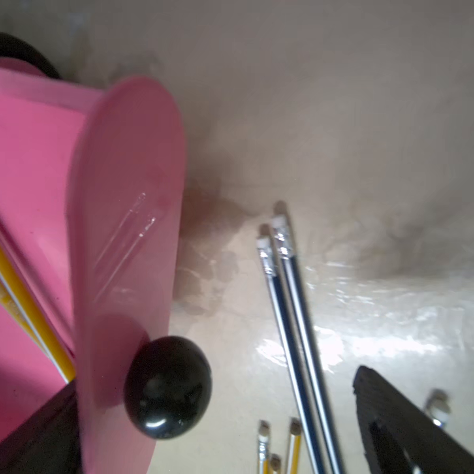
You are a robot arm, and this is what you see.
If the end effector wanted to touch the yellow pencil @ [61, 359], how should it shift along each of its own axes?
0.095 m to the left, 0.037 m down, 0.041 m forward.
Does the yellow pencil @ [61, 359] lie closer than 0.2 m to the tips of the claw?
Yes.
